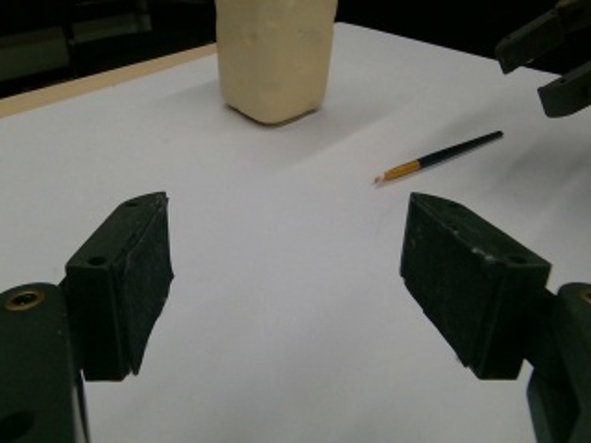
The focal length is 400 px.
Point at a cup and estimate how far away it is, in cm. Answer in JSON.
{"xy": [276, 56], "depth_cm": 31.5}
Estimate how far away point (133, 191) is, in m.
0.288
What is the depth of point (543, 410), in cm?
6.8
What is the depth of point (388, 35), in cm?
57.9
